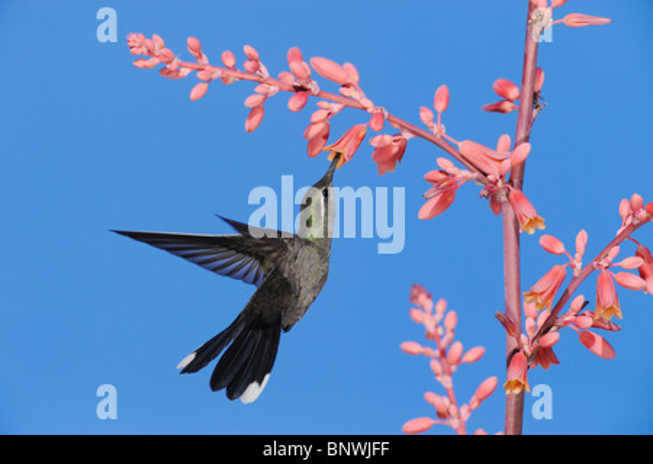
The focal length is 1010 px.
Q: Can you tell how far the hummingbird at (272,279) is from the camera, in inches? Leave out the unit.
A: 16.4
